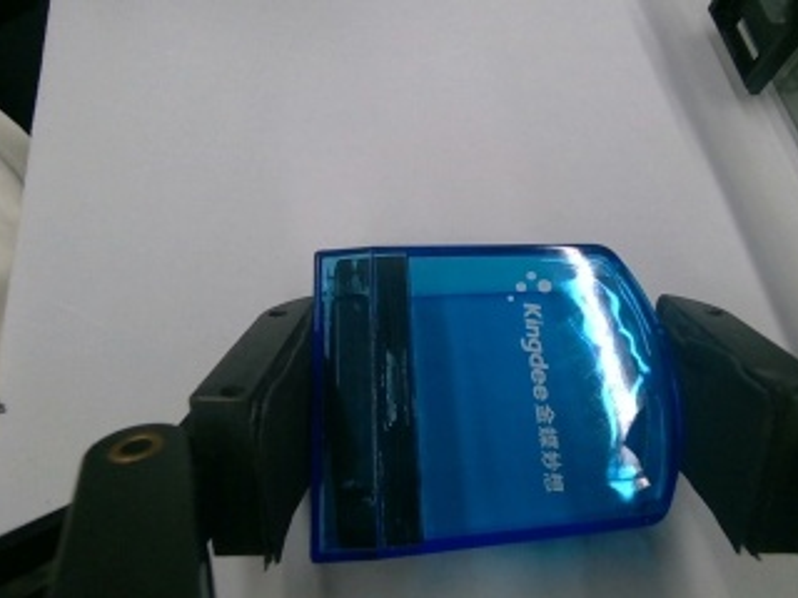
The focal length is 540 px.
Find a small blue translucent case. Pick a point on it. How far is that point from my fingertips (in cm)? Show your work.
Where the fingertips would meet: pixel (483, 330), depth ≈ 11.2 cm
Small blue translucent case: pixel (497, 417), depth ≈ 7.8 cm
Forward = object depth - fingertip depth = 7.8 - 11.2 = -3.4 cm
Right of the fingertips ≈ -0.1 cm
Down from the fingertips ≈ 1.1 cm
Distance = sqrt(forward^2 + right^2 + down^2) = sqrt((-3.4)^2 + (-0.1)^2 + 1.1^2) = 3.6 cm
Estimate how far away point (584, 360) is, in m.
0.082
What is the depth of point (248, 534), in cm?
6.7
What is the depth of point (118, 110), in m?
0.133
